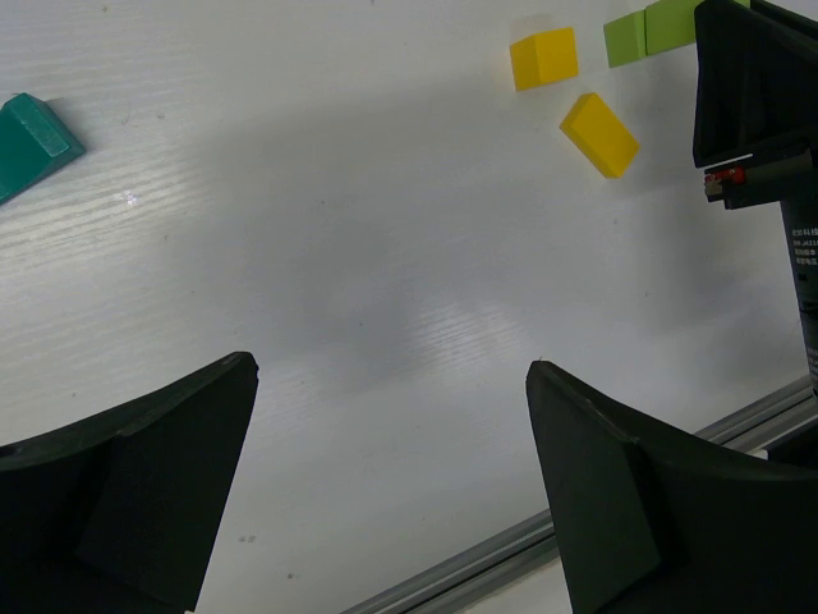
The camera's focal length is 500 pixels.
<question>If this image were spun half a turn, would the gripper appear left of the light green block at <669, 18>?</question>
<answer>no</answer>
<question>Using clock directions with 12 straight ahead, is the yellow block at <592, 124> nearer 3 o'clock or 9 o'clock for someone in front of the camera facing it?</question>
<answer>9 o'clock</answer>
